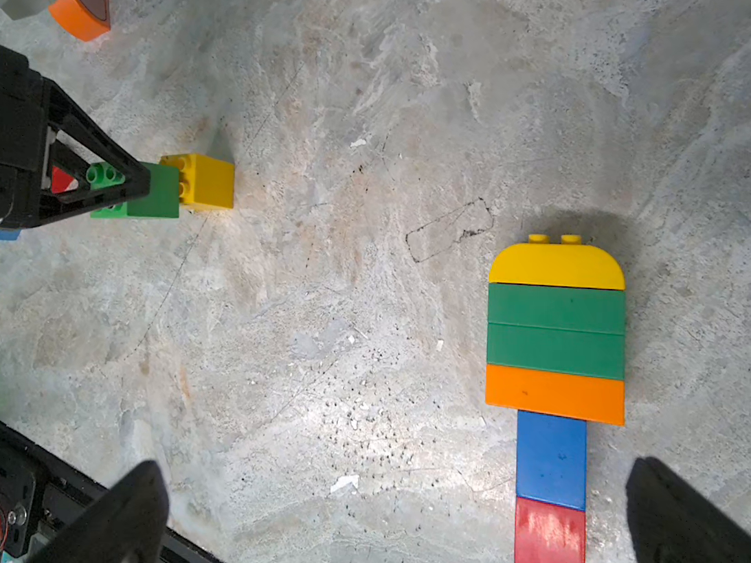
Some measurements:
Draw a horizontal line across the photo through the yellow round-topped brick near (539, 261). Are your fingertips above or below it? The fingertips appear below the yellow round-topped brick near (539, 261) in the photo.
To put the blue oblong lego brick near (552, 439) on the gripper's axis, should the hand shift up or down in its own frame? In the gripper's frame, the vertical direction toward the blue oblong lego brick near (552, 439) is down.
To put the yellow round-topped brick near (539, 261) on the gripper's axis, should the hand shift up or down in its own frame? To aim directly at the yellow round-topped brick near (539, 261), the end effector must shift, in its own frame, down.
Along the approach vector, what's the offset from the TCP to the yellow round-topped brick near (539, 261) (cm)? Around 13.9 cm forward.
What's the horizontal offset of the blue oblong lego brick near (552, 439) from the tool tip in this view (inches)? It's 3.1 in right.
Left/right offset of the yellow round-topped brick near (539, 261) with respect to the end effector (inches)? 2.9 in right to line up with the yellow round-topped brick near (539, 261).
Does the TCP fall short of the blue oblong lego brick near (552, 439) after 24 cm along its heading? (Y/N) N
